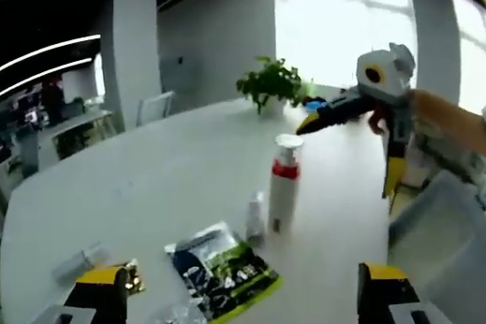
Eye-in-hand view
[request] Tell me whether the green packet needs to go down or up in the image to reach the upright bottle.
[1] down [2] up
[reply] [2] up
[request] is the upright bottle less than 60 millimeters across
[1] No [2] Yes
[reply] [2] Yes
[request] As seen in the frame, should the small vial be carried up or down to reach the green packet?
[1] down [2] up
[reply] [1] down
